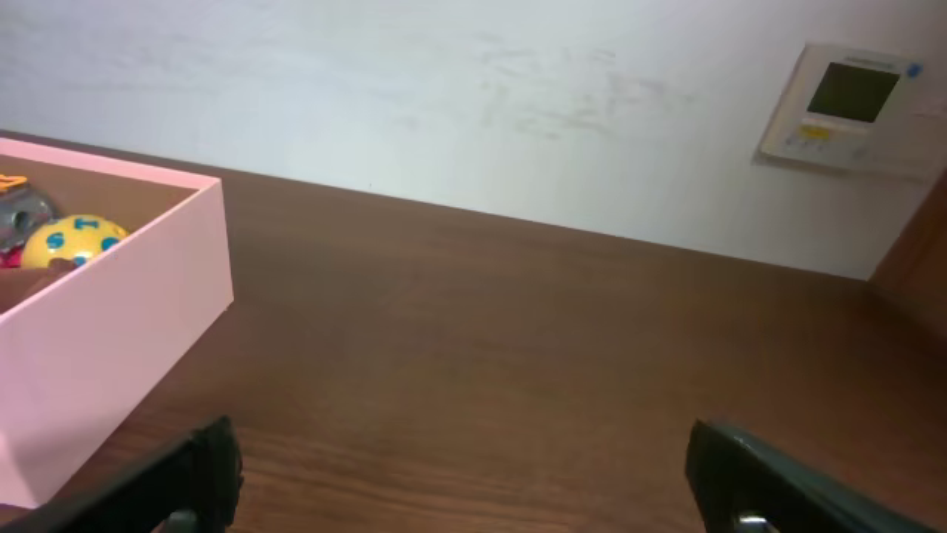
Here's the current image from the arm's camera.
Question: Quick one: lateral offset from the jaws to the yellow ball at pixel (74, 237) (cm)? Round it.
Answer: Left by 26 cm.

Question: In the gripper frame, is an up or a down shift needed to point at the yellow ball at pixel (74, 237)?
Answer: Down.

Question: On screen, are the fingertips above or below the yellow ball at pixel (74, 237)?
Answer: Below.

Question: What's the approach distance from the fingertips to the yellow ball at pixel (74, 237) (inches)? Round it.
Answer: 8 in.

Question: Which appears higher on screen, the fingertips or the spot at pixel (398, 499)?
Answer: The fingertips.

